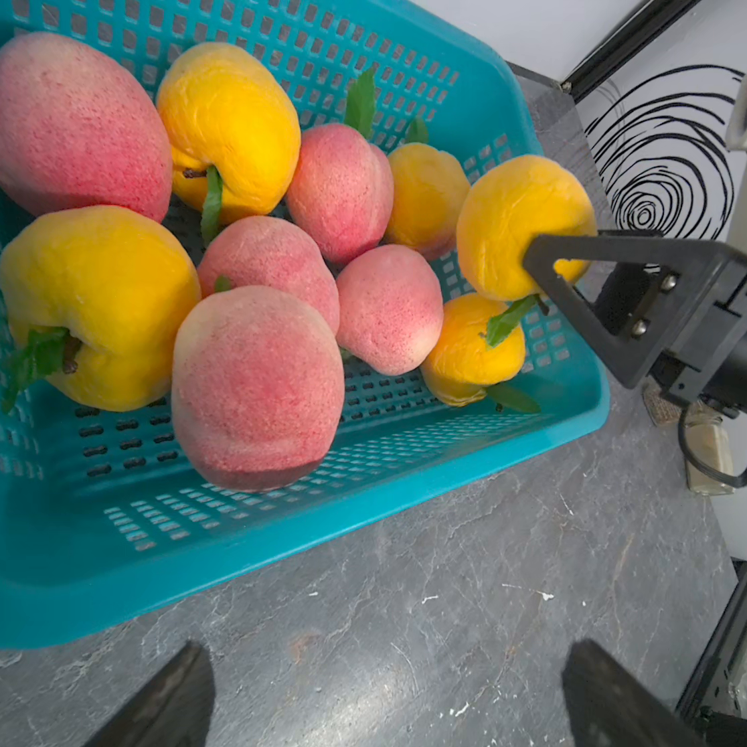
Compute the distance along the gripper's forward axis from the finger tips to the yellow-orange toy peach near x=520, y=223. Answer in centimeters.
19cm.

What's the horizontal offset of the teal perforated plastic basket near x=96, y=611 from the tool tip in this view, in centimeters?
Left by 8cm.

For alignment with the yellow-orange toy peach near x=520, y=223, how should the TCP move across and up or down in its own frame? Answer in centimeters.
Right by 7cm, then up by 6cm.

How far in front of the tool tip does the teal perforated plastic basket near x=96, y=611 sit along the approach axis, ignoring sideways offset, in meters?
0.02m.

